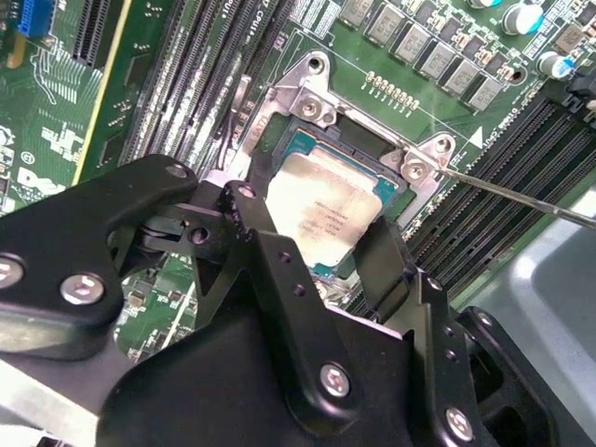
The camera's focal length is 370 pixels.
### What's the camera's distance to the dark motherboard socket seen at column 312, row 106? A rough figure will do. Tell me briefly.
Roughly 0.13 meters.

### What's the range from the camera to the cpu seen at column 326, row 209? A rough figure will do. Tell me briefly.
Looks like 0.15 meters.

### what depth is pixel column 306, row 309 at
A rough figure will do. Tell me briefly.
Pixel column 306, row 309 sits about 0.08 meters away.

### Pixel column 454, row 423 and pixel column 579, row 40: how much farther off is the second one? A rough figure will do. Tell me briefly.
0.05 meters more distance.

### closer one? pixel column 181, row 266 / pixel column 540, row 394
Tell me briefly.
Pixel column 540, row 394 sits closer.

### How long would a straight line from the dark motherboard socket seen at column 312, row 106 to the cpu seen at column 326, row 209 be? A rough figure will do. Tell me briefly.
They're about 0.04 meters apart.

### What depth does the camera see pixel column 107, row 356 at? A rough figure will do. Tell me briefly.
Looks like 0.06 meters.

